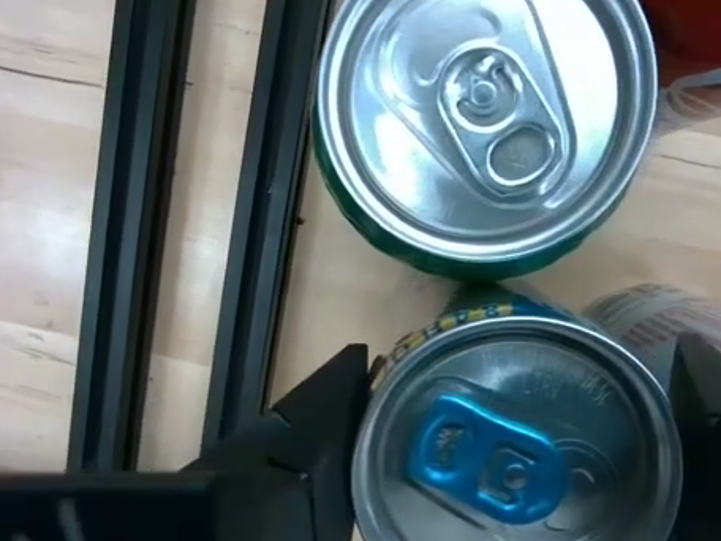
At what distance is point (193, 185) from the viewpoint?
0.718ft

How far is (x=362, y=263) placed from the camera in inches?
8.41

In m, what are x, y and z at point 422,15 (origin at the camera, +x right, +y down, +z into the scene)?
(0.010, -0.041, 0.083)

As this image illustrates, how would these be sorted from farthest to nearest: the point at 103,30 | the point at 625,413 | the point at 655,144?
the point at 103,30, the point at 655,144, the point at 625,413

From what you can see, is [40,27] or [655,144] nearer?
[655,144]

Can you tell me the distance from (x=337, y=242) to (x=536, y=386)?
0.142 m

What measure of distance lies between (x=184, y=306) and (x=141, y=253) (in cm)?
2.8

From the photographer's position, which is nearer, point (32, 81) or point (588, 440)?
point (588, 440)

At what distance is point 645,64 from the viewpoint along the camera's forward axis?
7.7 cm

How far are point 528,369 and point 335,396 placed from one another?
0.105 ft

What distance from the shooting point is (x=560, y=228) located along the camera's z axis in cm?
8.2

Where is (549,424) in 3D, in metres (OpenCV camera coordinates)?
(0.031, 0.025, 0.081)

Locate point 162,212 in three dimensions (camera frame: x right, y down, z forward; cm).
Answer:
(-8.0, -2.3, 21.7)

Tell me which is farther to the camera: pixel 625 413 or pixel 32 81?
pixel 32 81

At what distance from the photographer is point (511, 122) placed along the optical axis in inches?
3.21

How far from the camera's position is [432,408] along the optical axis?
0.081 meters

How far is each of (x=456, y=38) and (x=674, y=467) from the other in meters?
0.077

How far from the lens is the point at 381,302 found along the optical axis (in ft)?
0.700

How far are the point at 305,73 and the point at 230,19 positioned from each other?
0.139ft

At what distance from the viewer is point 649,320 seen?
5.97 inches

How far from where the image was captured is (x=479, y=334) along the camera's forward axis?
0.082 m

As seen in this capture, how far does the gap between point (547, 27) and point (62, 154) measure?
0.212m

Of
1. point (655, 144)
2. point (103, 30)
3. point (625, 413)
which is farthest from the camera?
point (103, 30)
